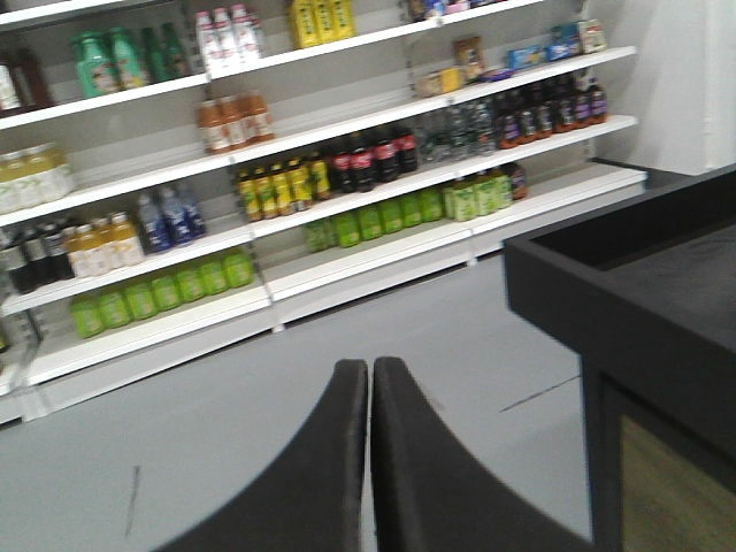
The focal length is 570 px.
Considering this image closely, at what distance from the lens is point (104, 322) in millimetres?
2266

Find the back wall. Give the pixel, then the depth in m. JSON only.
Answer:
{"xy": [334, 101], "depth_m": 2.511}

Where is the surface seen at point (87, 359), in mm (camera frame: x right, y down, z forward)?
(-1004, 362, 2095)

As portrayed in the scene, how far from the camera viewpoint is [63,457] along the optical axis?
5.986ft

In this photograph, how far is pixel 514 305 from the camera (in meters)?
0.741

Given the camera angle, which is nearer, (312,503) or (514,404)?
(312,503)

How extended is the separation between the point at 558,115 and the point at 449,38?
600 millimetres

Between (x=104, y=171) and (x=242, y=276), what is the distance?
0.684m

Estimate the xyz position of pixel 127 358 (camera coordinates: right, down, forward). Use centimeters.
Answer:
(-88.0, 36.5, 213.5)

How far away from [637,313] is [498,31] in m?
2.419

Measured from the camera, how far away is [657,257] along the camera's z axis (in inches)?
29.33

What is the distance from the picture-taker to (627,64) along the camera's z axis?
2.714 metres

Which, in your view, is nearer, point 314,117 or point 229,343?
point 229,343

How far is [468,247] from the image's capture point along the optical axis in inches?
97.84

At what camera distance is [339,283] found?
2.335 metres

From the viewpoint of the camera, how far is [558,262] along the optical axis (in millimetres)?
640

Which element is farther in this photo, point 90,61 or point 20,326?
point 20,326

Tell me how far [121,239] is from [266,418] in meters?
0.857
